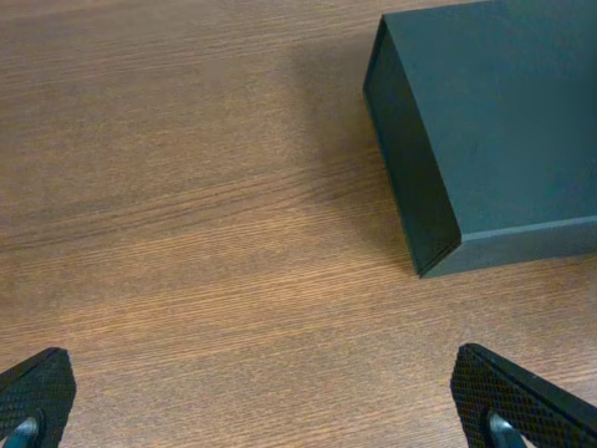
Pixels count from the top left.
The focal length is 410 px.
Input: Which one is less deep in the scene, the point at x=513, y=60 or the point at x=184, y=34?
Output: the point at x=513, y=60
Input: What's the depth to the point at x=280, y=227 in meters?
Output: about 0.326m
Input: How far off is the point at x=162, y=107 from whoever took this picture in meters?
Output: about 0.365m
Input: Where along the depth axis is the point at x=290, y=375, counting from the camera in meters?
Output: about 0.285m
